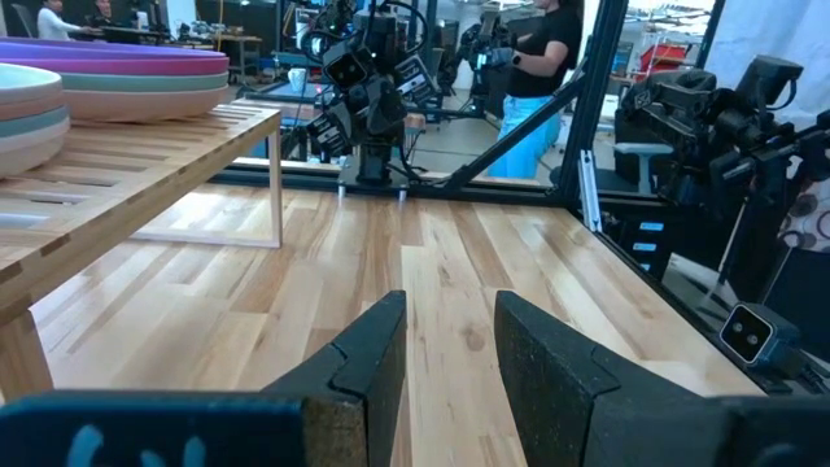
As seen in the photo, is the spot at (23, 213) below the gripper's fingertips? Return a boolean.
False.
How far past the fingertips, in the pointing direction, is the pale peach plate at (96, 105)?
Looks like 22.1cm.
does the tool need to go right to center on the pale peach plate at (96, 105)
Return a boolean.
false
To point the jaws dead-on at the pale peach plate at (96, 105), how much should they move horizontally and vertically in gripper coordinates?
Go 24.6cm left and 4.2cm up.
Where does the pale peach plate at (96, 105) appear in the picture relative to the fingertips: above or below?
In the picture, the pale peach plate at (96, 105) is above the fingertips.
